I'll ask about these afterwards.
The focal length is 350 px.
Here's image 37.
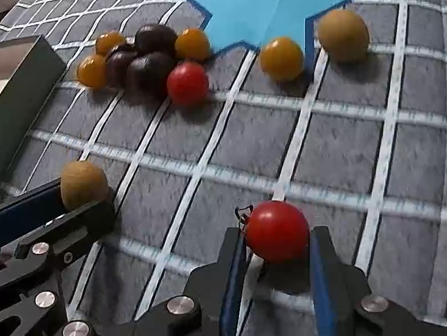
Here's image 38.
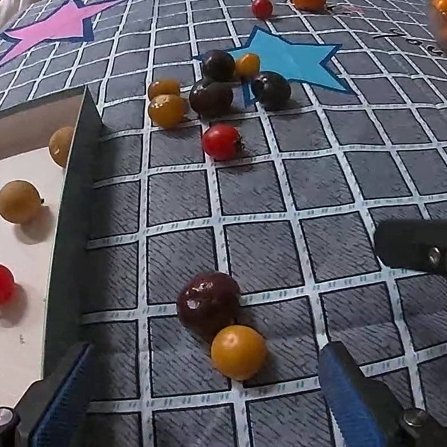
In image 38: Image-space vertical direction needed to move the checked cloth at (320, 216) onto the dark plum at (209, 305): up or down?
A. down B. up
A
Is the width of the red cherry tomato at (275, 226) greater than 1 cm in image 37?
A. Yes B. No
A
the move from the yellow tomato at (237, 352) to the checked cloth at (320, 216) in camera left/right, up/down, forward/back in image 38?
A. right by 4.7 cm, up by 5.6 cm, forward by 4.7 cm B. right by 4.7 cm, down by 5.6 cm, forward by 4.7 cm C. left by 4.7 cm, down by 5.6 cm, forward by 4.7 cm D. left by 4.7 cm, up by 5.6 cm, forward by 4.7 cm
A
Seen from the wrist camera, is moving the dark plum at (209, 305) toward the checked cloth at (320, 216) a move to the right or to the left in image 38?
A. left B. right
B
